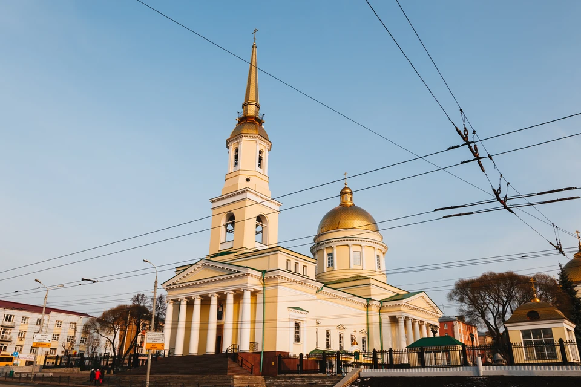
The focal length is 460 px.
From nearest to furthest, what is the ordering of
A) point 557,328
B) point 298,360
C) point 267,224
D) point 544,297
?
point 557,328 → point 298,360 → point 267,224 → point 544,297

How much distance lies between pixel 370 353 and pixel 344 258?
22.4 meters

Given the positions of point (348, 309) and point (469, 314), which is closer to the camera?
point (348, 309)

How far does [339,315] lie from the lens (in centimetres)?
4066

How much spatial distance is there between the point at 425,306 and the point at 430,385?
3105 centimetres

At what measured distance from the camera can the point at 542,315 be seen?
85.4ft

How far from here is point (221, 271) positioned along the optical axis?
35438mm

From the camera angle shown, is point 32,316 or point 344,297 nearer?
point 344,297

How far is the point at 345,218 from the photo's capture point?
166ft

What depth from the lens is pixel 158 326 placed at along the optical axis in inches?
2739

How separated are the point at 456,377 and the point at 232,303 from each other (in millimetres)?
18290

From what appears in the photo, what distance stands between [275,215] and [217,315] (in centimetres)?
982

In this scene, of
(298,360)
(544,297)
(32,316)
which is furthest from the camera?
(32,316)

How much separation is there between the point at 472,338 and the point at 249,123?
26.0 meters

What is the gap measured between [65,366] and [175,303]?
1574 cm

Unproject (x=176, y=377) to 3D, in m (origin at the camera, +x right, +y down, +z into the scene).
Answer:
(-7.46, 12.04, 29.75)

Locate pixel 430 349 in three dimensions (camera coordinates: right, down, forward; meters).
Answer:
(10.23, 11.43, 33.25)

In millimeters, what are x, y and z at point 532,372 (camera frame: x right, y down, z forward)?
(9719, 7213, 18297)

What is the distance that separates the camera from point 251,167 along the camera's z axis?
4094cm

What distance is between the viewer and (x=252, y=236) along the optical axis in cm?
3788

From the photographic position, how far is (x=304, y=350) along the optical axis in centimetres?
3419

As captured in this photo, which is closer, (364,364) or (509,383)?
(509,383)

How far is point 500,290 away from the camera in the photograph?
54281 mm
